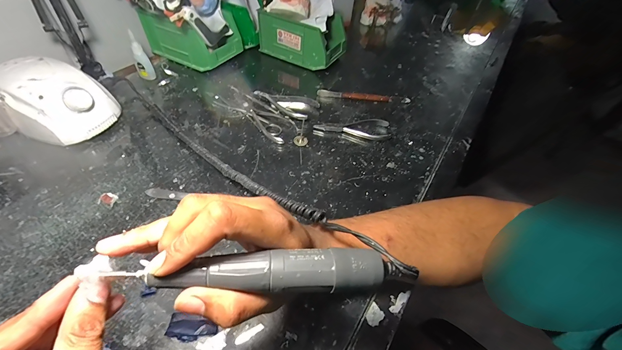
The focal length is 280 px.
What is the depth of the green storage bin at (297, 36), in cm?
59.8
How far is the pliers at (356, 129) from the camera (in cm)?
46.2
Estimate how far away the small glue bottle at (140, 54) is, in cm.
49.6
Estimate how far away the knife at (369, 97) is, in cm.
52.1
